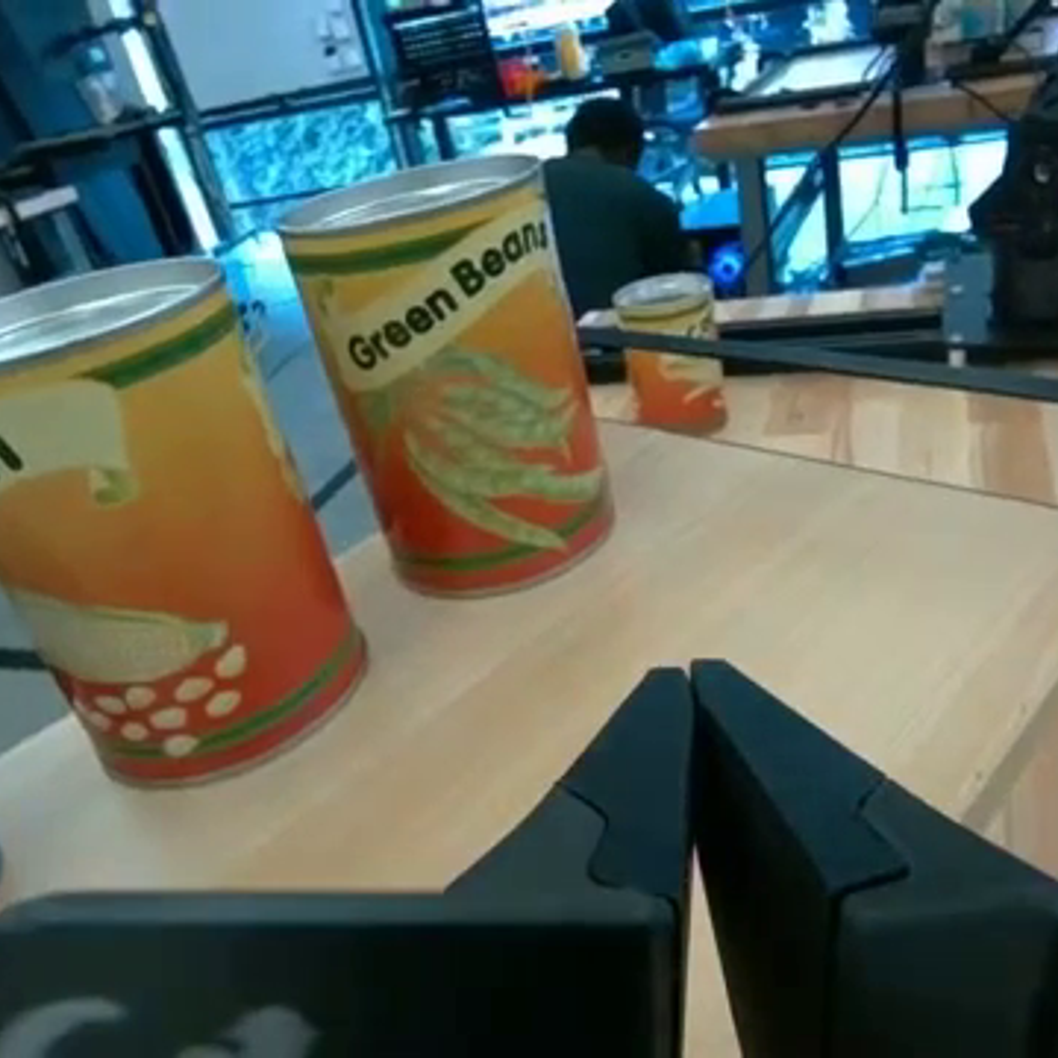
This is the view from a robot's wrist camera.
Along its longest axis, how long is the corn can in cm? 11.5 centimetres
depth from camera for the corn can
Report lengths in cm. 18.0 centimetres
